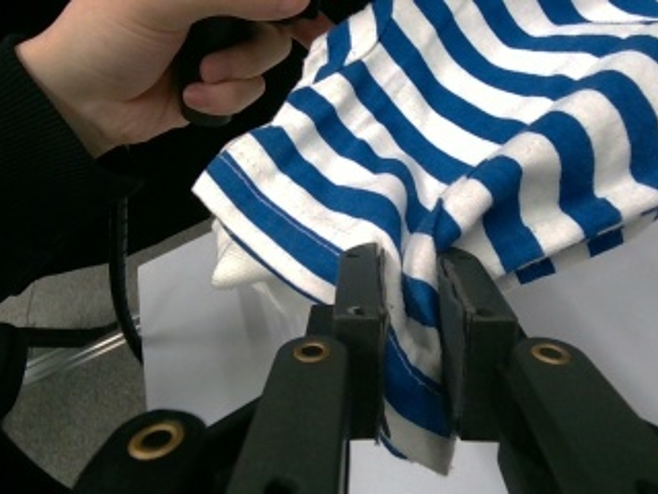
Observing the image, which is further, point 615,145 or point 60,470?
point 60,470

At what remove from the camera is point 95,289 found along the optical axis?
1462 mm

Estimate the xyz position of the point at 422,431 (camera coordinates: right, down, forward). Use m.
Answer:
(0.018, 0.036, 0.086)

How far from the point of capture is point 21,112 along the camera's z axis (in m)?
0.20

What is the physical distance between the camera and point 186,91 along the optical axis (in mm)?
211

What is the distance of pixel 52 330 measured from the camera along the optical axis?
126.4cm

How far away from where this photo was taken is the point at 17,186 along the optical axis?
21.9 centimetres

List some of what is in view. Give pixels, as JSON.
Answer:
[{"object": "cloth", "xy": [498, 132]}]

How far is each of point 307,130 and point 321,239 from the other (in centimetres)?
4.2

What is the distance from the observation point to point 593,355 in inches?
10.04

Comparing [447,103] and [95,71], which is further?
[95,71]

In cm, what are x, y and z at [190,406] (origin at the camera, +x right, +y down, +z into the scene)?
(-9.8, 11.3, 32.3)

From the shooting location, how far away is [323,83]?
0.14m

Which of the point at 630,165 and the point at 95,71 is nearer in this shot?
the point at 630,165

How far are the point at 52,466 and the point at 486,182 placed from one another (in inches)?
53.64

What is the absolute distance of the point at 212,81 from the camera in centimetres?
20.4

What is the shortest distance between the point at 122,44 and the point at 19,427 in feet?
4.56

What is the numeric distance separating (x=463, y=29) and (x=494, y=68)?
0.76 inches
